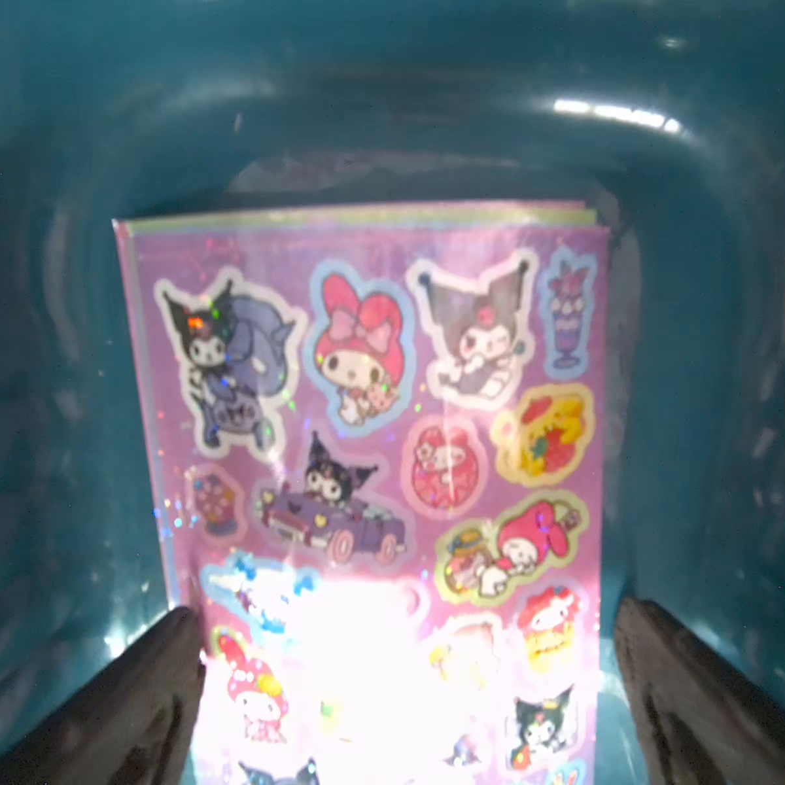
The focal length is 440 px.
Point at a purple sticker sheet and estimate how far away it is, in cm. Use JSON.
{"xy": [369, 371], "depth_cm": 7.7}
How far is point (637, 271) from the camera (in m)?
0.082
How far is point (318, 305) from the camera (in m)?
0.075
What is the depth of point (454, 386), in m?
0.079
